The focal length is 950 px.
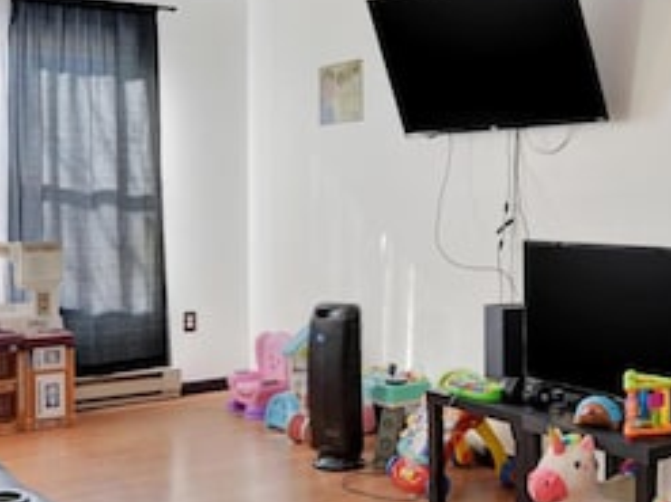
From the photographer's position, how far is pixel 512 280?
4042mm

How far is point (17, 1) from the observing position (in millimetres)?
5192

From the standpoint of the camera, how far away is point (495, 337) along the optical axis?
3700mm

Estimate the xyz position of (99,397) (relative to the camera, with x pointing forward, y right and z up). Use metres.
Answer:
(5.51, -1.36, -0.83)

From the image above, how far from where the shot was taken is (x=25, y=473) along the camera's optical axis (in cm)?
423

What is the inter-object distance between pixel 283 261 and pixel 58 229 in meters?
1.32

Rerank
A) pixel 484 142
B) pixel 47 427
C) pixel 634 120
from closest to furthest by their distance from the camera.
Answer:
pixel 634 120 < pixel 484 142 < pixel 47 427

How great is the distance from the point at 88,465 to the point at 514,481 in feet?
6.27

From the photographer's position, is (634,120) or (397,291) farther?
(397,291)

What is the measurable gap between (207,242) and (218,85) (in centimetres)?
99

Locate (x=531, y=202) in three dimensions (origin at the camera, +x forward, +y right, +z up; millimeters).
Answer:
(3915, 813, 208)

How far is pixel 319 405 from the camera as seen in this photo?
434 centimetres

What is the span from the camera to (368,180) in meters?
4.92

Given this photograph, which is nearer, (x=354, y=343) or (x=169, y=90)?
(x=354, y=343)

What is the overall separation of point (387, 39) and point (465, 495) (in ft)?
6.47

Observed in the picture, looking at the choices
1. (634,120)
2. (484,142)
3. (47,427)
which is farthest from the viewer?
(47,427)

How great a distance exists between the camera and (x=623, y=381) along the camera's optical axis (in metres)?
3.14

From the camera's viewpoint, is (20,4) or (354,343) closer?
(354,343)

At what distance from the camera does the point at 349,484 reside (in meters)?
4.02

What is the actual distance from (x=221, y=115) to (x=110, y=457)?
2.35 metres

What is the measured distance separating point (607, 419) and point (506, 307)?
0.76 m

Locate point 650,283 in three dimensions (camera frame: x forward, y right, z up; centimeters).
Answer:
(313, 104, -10)

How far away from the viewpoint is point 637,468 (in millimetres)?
2911
